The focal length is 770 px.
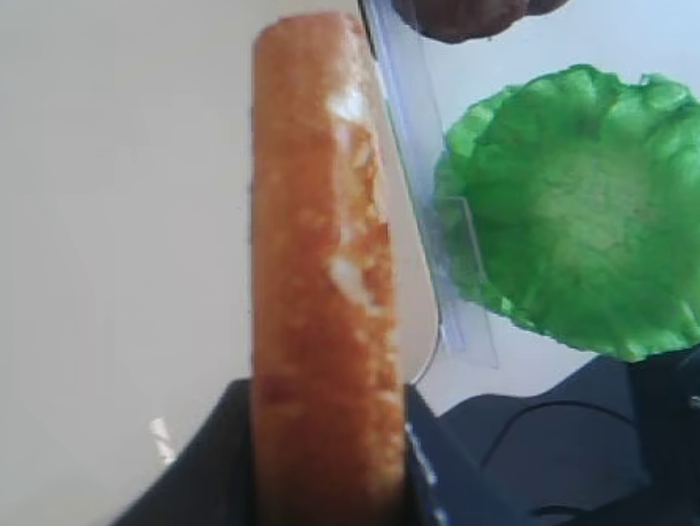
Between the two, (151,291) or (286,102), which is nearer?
(286,102)

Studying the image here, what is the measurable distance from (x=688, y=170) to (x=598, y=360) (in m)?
0.19

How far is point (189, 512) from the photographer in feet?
0.26

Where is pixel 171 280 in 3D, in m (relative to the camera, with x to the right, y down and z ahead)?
(-0.064, 0.006, 0.273)

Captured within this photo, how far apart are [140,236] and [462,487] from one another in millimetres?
200

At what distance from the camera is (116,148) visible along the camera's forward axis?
10.08 inches

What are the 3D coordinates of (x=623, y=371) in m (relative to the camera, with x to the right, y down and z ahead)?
(0.175, 0.069, 0.508)

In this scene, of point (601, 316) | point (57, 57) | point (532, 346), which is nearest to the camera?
point (57, 57)

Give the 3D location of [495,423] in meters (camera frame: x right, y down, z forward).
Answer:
(0.078, 0.086, 0.420)

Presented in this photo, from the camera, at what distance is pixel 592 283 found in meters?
0.32

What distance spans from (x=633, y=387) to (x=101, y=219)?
1.192 feet

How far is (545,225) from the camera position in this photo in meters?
0.32

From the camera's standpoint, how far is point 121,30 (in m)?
0.25

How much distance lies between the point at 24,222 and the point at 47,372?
0.165 ft

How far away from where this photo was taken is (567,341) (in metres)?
0.34

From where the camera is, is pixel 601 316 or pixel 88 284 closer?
pixel 88 284

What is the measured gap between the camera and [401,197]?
0.30 metres

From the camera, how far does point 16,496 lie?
25.1cm

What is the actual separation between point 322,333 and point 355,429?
11mm

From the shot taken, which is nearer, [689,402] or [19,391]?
[19,391]

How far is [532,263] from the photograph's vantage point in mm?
332

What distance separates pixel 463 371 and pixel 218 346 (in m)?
0.13

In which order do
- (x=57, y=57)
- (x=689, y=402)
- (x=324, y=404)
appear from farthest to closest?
(x=689, y=402), (x=57, y=57), (x=324, y=404)
